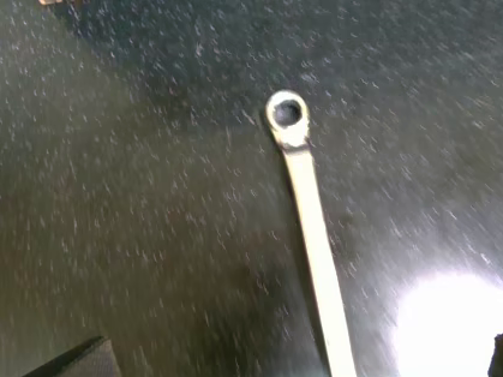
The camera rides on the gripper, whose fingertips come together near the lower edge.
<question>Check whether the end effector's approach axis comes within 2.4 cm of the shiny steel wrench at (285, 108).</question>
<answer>nope</answer>
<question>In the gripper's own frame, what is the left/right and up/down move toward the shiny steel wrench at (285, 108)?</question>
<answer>The gripper should go 1.5 cm to the left and 3.2 cm up.</answer>
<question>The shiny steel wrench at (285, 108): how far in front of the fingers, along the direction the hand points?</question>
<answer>I'd say 14.8 cm.</answer>
